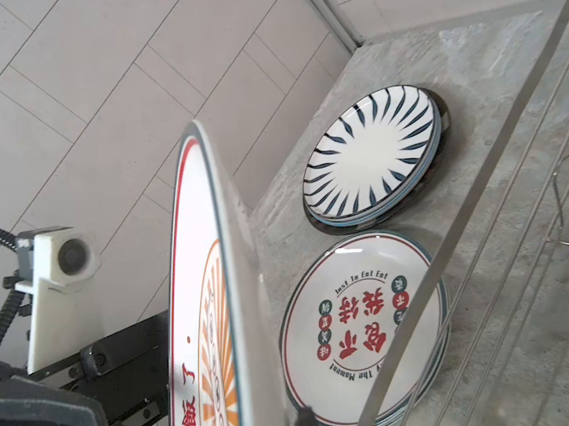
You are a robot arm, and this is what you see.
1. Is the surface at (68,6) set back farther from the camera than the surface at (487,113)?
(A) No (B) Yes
B
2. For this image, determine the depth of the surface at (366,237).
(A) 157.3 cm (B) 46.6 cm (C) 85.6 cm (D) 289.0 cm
B
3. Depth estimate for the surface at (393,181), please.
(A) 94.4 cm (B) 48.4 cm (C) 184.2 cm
B
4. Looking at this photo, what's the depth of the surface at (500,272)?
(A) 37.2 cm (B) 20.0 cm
A
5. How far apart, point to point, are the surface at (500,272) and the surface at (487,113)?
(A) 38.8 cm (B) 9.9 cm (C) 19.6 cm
C
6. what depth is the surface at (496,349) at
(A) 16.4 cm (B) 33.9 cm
B
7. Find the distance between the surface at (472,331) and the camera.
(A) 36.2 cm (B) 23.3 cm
A
